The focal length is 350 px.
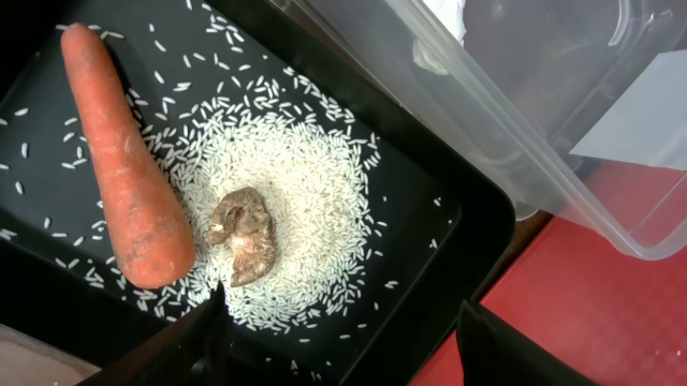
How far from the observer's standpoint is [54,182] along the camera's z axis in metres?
0.180

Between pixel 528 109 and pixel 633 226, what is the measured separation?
0.105 m

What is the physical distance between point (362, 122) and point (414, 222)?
0.072 meters

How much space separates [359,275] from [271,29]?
0.149 m

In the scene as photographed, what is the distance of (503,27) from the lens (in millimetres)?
214

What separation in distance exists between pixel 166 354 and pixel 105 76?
0.153 meters

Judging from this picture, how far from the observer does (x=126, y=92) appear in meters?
0.180

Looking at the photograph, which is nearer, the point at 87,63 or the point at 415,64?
the point at 87,63

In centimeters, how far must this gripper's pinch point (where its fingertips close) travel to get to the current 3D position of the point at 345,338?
14.6

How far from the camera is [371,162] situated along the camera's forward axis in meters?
0.211

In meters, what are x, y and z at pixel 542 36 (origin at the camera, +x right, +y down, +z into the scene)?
(0.127, -0.100, 0.220)

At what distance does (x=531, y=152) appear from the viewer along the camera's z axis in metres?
0.122

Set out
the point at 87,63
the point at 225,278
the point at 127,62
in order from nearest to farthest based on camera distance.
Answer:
1. the point at 87,63
2. the point at 127,62
3. the point at 225,278

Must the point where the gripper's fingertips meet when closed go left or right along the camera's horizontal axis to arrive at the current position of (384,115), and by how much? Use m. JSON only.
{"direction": "right", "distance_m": 0.023}

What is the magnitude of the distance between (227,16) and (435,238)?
179 millimetres

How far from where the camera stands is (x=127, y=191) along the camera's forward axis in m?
0.160

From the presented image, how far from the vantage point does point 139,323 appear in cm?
19.4

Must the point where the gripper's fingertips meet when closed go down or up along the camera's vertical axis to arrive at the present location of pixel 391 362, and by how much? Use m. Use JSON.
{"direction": "down", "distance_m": 0.070}

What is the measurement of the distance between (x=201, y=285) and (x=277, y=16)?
15.2 cm

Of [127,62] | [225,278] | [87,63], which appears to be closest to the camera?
[87,63]

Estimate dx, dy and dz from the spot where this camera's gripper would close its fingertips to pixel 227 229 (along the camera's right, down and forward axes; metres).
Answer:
(-0.057, -0.016, 0.079)

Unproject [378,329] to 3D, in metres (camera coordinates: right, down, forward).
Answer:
(0.023, 0.090, 0.231)

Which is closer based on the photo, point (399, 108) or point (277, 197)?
point (399, 108)

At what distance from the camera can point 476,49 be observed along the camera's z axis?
213mm

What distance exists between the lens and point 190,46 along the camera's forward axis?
0.600ft

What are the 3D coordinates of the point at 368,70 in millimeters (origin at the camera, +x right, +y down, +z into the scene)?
(14, -70, 197)
